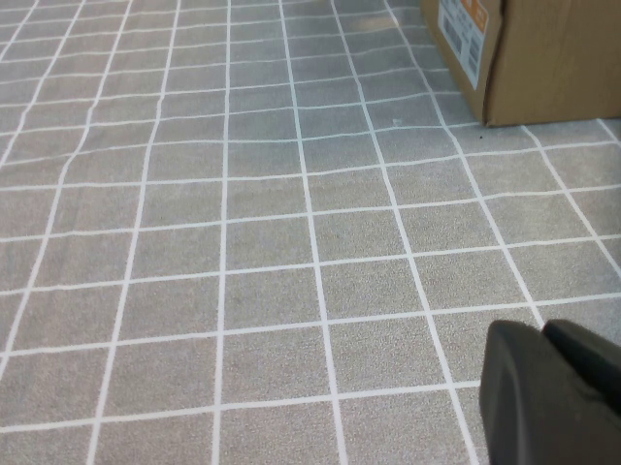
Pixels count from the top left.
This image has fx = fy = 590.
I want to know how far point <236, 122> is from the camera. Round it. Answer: 40 cm.
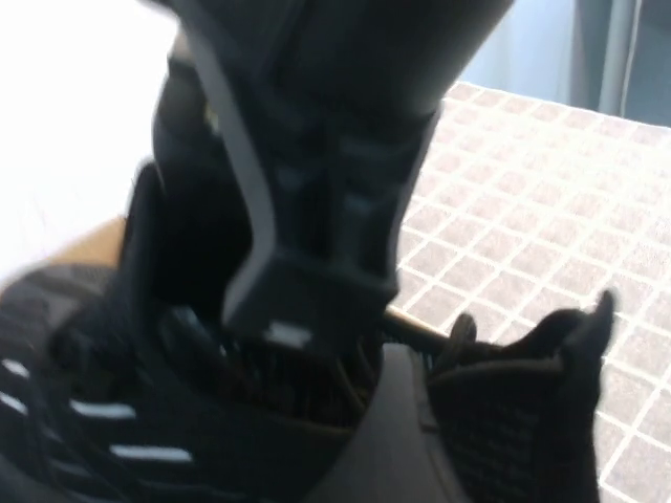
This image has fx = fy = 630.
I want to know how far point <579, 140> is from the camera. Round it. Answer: 69 cm.
